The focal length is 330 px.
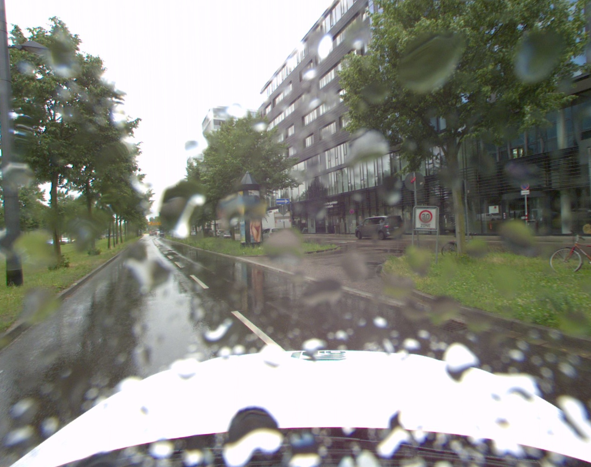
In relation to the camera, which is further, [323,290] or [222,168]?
[222,168]

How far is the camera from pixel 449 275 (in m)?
7.66

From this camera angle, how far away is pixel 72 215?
67692 mm

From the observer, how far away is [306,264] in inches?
528

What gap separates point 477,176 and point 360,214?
622 inches

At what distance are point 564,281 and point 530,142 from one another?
94.0 ft

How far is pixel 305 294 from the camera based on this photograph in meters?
7.68

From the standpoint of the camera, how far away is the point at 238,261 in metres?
19.4

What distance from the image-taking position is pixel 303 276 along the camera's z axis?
404 inches

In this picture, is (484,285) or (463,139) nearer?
(484,285)

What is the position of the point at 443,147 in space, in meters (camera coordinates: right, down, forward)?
(4.64, -2.62, 10.09)

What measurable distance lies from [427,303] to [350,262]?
271 inches

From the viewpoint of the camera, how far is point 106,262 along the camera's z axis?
1803 cm

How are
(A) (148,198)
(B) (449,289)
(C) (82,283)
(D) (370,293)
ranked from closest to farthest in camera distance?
(B) (449,289) → (D) (370,293) → (C) (82,283) → (A) (148,198)

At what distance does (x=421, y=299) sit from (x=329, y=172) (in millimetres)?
38162

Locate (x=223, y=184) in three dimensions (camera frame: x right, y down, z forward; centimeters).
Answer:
(-585, -397, 2787)

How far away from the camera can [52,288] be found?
9.04 meters

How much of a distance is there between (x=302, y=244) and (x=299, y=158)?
8.32 metres

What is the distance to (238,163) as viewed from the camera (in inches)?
996

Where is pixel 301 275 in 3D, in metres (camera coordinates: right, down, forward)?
(0.23, 1.28, 10.44)

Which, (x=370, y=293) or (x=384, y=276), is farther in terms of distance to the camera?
(x=384, y=276)

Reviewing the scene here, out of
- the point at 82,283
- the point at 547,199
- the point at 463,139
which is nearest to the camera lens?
the point at 463,139

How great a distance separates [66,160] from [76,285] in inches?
256
